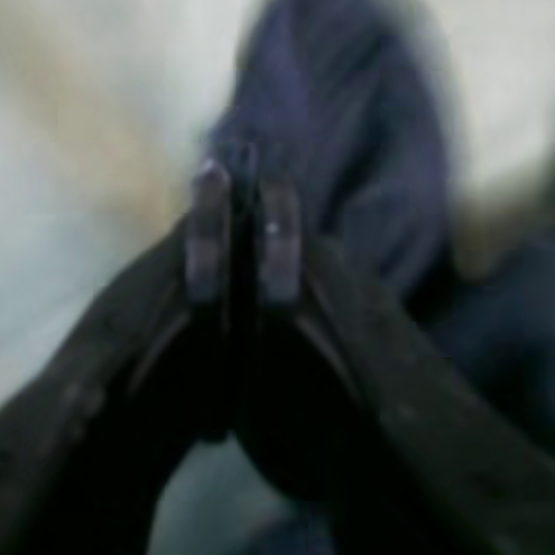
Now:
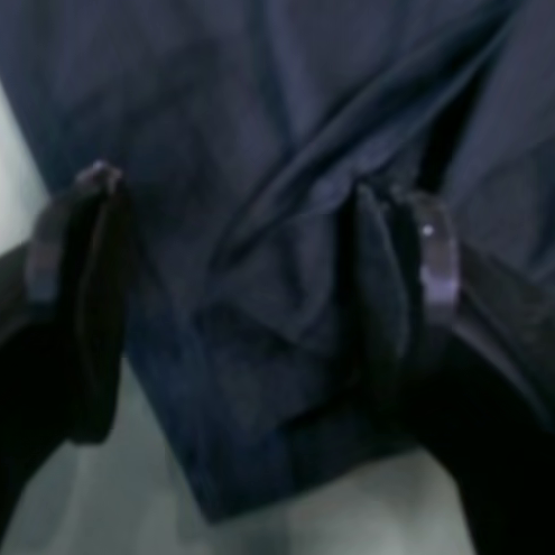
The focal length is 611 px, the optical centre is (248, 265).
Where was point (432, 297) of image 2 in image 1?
moved
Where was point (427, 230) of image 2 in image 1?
moved
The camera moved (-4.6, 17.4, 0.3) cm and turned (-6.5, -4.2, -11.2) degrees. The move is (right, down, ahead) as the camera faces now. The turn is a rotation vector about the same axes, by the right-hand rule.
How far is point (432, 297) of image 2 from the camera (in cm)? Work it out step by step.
Match in image 1: it moved, so can't triangulate
Depth by eye ≈ 7.6 cm
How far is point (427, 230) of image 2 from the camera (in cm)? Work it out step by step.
Match in image 1: it moved, so can't triangulate
Depth by eye ≈ 7.9 cm
